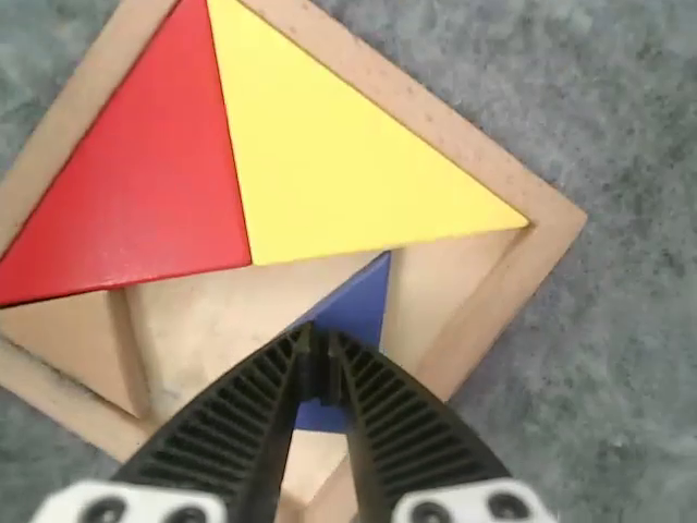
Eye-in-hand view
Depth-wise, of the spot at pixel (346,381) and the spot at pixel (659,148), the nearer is the spot at pixel (346,381).
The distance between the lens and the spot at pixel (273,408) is 9.5 cm.
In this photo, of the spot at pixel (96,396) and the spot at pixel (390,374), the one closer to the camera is the spot at pixel (390,374).
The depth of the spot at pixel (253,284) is 13.1 cm.
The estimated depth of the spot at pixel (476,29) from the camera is 12.6 cm.
